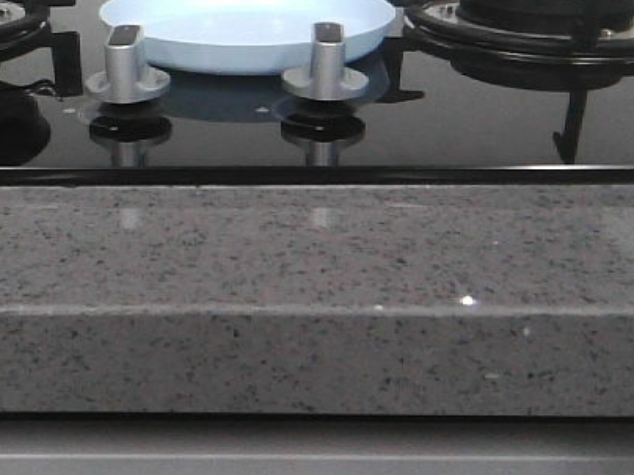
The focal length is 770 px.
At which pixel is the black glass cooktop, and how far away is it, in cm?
(215, 129), 86.1 cm
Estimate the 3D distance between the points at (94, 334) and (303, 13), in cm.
37.2
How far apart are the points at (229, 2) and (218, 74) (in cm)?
16.6
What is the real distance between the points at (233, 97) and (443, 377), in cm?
21.4
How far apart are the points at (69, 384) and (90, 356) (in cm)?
1.3
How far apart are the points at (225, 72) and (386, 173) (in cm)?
13.4
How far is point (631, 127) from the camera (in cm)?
83.6
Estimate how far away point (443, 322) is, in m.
0.235
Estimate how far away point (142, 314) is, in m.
0.234
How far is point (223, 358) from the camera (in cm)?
23.9
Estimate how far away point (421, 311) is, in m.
0.234
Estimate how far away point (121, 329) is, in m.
0.236
